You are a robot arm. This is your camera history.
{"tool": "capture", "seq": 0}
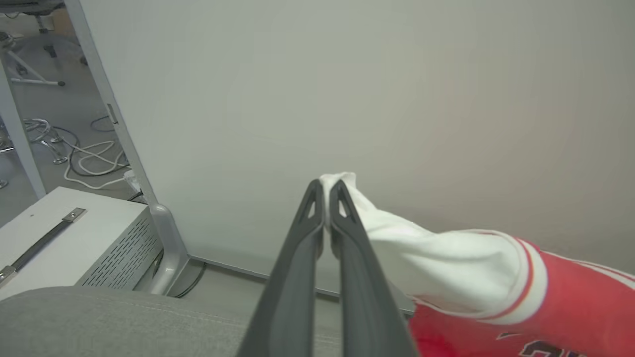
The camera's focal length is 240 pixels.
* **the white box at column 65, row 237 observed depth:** 18 inches
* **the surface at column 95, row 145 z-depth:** 39 inches
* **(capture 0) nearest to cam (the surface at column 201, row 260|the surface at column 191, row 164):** the surface at column 191, row 164
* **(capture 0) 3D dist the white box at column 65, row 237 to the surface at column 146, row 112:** 14 inches
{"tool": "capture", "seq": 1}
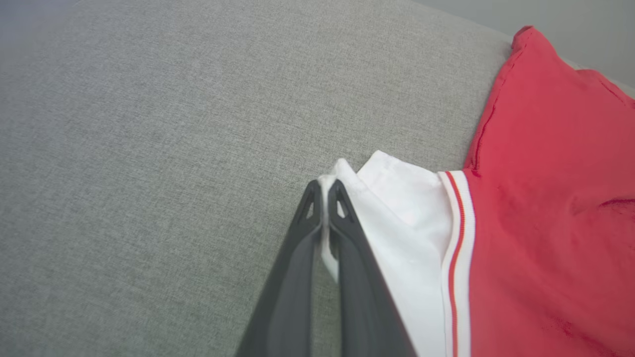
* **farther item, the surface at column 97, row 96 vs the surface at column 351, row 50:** the surface at column 351, row 50
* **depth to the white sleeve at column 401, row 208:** 6 inches
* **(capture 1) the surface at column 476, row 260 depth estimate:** 6 inches
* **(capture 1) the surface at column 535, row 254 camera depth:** 6 inches
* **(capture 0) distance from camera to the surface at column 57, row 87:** 56 inches
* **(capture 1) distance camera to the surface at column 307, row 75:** 8 inches
